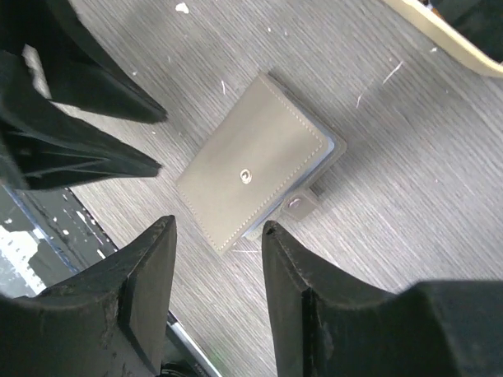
1. Does the wallet at pixel (271, 148) lie on the left-hand or right-hand side of the gripper? Tell me briefly.
Right for the wallet at pixel (271, 148).
2. Compute the distance along the gripper's forward axis from the finger tips to the wallet at pixel (271, 148). Roughly is fine. Tell me briefly.
The wallet at pixel (271, 148): 74 mm.
